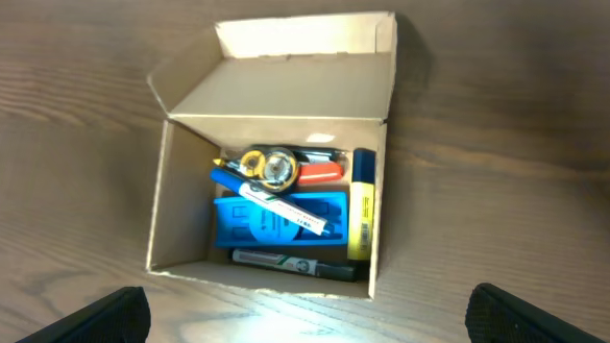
> Along the approach direction, how far is the yellow highlighter past the fingertips in centimeters?
About 22.8 centimetres
> To center the gripper on the marker at 260,197, go left or right?
Left
> How deep is the marker at 260,197 relative to the fingertips, in the gripper's pointing direction in centimeters?
About 22.7 centimetres
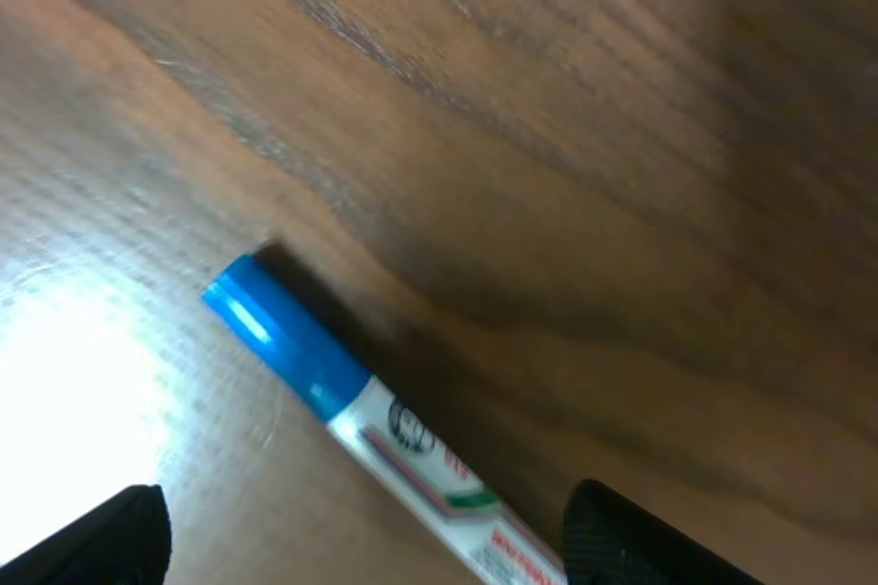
> Along the approach direction, how far is the marker past the fingertips in centimeters?
About 2.8 centimetres
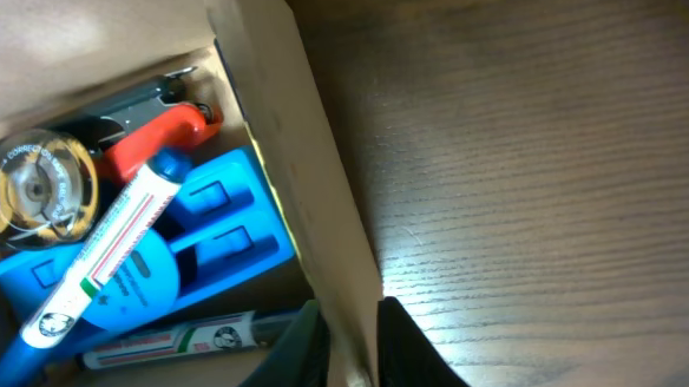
> Along the approach direction, how far is the marker at 146,195 past the fingertips in centimeters?
About 4.8 centimetres
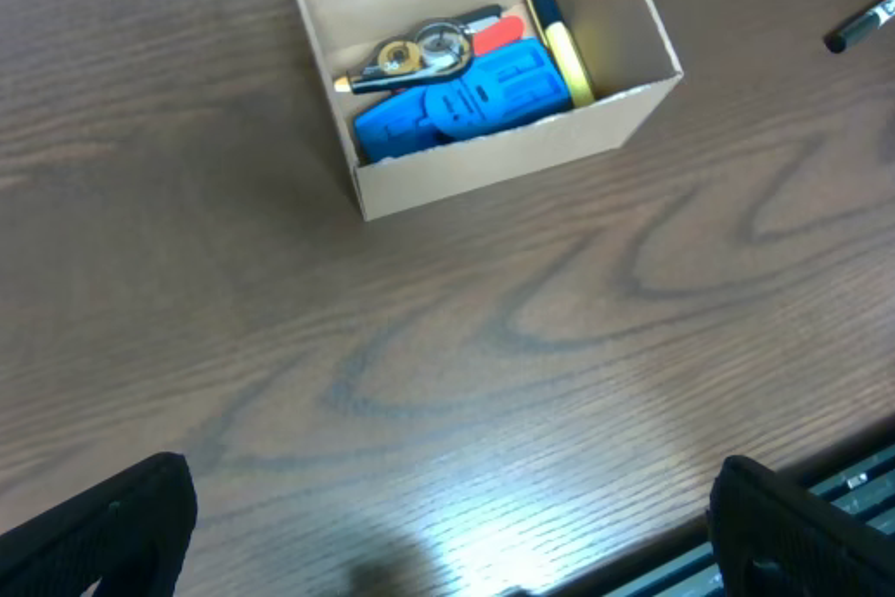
> Along the approach direction, how far is the yellow highlighter past the fingertips in centimeters?
About 37.3 centimetres
